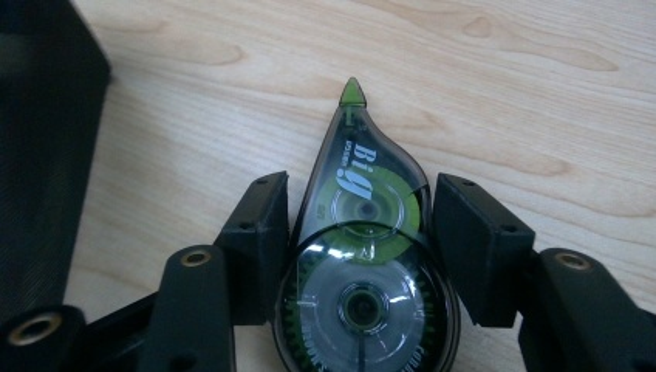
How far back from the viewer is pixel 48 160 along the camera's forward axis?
0.318ft

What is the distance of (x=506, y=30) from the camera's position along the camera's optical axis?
0.493ft

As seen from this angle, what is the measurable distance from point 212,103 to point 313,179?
0.067 meters

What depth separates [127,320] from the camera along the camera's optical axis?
6.4cm

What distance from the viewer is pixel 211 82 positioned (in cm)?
13.7

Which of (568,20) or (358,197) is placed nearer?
(358,197)

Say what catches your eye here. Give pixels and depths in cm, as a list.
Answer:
- correction tape roller [361,256]: 8.0 cm

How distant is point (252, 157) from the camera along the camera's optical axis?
0.122 metres

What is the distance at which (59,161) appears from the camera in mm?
102

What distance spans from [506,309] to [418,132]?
0.237 ft

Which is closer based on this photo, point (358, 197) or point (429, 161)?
point (358, 197)

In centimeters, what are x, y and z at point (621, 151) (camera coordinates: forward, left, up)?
(12.3, -10.8, 1.3)

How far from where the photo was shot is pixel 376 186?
0.087 meters

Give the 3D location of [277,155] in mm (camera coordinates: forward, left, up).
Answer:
(122, 18, 11)

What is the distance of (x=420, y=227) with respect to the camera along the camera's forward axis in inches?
3.31

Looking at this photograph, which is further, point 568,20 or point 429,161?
point 568,20

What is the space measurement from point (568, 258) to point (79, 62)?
0.497 feet

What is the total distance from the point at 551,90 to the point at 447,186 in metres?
0.086
